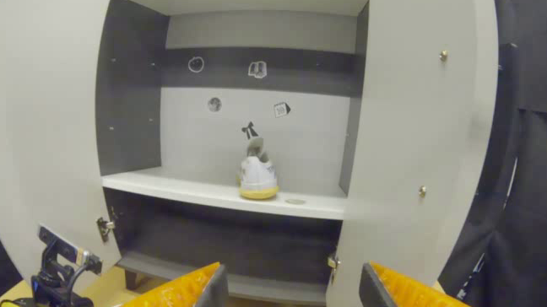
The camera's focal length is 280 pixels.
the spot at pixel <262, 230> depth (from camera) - 69.4 cm
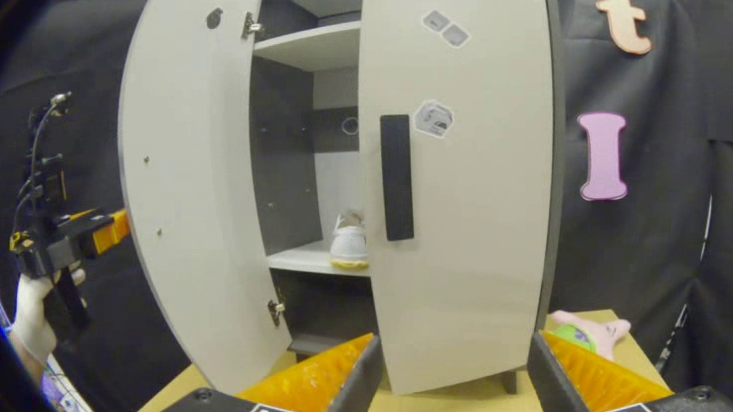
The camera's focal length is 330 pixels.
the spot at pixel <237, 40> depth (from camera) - 45.4 cm
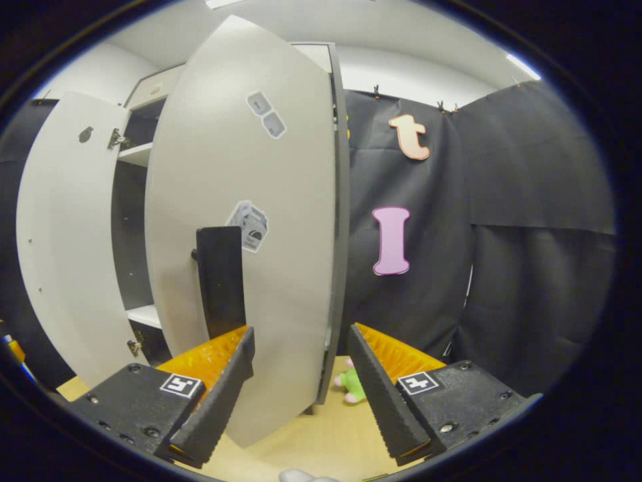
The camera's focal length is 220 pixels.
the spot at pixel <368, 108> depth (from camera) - 85.9 cm
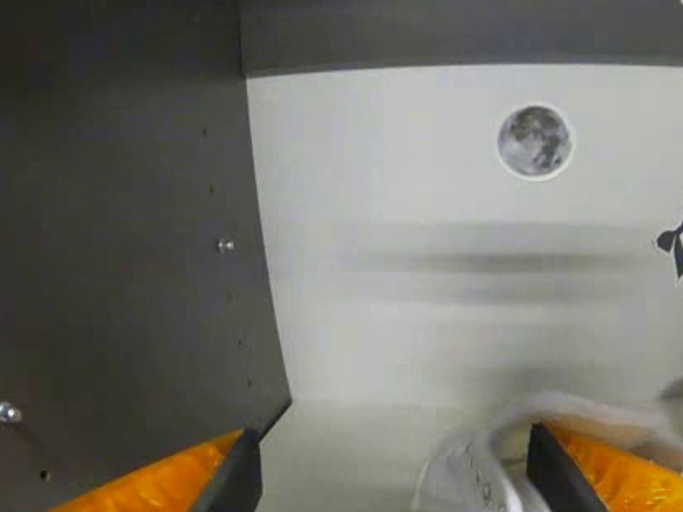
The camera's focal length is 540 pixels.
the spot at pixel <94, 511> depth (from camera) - 9.7 cm
